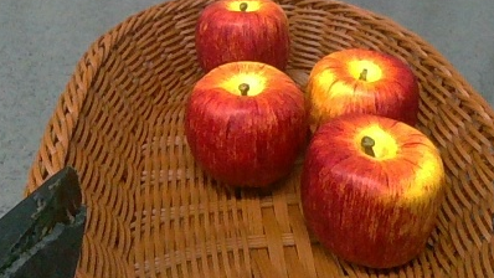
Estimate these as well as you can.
**Lateral offset direction of the basket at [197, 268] relative to the TCP: left or right?**
left

**Give me the side offset to the red apple at [241, 29], measured from the fingertips.**
left: 0.4 cm

**How much more forward travel do the fingers need to be level with the red apple at [241, 29]?**
~23.0 cm

**Which direction, up or down in its own view, must the hand go to point right at the basket?**
down

